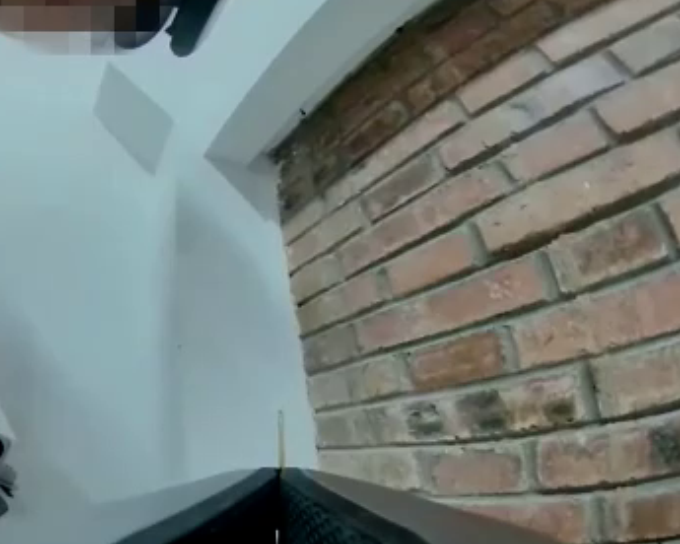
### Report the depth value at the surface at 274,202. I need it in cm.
Around 59.3 centimeters.

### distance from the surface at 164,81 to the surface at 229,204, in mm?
Around 322 millimeters.

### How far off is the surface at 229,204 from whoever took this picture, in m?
Around 0.525 meters.

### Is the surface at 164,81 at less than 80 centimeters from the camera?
Yes.

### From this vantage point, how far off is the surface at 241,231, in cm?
Around 51.4 centimeters.

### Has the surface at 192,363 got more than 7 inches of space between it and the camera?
Yes.

